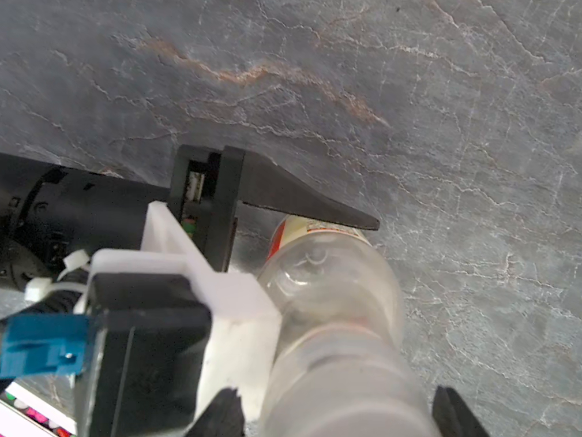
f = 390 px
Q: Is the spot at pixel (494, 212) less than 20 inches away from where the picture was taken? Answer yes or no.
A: yes
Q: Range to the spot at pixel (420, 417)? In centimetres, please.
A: roughly 8.0 centimetres
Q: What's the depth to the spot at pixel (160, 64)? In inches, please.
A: roughly 10.6 inches
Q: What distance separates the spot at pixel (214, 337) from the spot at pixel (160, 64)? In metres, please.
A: roughly 0.217 metres
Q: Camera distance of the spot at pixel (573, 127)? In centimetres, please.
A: roughly 25.4 centimetres
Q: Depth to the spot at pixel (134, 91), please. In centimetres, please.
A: roughly 27.2 centimetres
